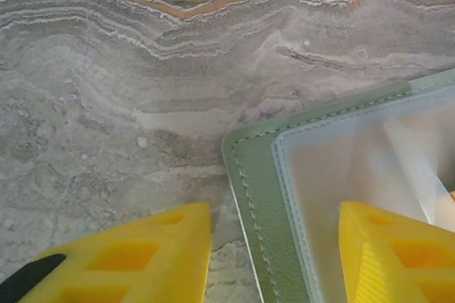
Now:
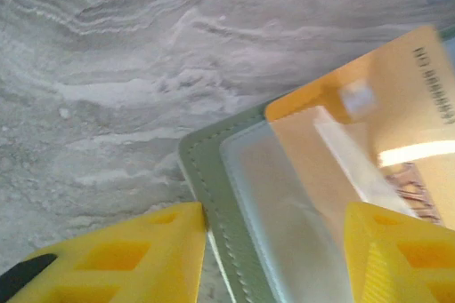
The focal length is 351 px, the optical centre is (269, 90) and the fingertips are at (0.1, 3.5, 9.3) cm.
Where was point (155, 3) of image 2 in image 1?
[237, 27]
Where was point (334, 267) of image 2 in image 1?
out of view
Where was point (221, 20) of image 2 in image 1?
[305, 46]
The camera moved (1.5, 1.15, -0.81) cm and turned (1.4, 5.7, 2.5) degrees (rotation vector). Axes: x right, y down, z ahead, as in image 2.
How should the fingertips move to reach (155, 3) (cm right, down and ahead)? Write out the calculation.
Match in image 1: (237, 27)
Lens distortion: small
Without the rotation = (237, 27) rotated by (-1.4, -5.7, -2.5) degrees = (199, 37)
Parallax in x = 199 - 155 = 44 px
Pixels from centre = 199 - 269 = -70 px
Depth = (focal length * move right - pixels from centre * move ahead) / parallax = (351 * 1.5 - (-70) * (-0.81)) / 44 = (526.5 - 56.7) / 44 = 469.8 / 44 = 10.7 cm
Right of the camera = (x - centre x) * depth / focal length = (155 - 269) * 10.7 / 351 = -3.5 cm
Down from the camera = (y - centre y) * depth / focal length = (3 - 90) * 10.7 / 351 = -2.7 cm
Offset = (right, down, depth) - fingertips = (-3.5, -2.7, 10.7) - (0.1, 3.5, 9.3) = (-3.6, -6.2, 1.4) cm
Would the fingertips close on that exact spot? no
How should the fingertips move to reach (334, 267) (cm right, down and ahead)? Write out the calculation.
Match in image 1: out of view, so can't triangulate
Depth: about 10.6 cm
Right of the camera = (x - centre x) * depth / focal length = (334 - 269) * 10.6 / 351 = 2.0 cm
Down from the camera = (y - centre y) * depth / focal length = (267 - 90) * 10.6 / 351 = 5.3 cm
Offset = (right, down, depth) - fingertips = (2.0, 5.3, 10.6) - (0.1, 3.5, 9.3) = (1.9, 1.8, 1.3) cm
Would the fingertips close on that exact spot? no
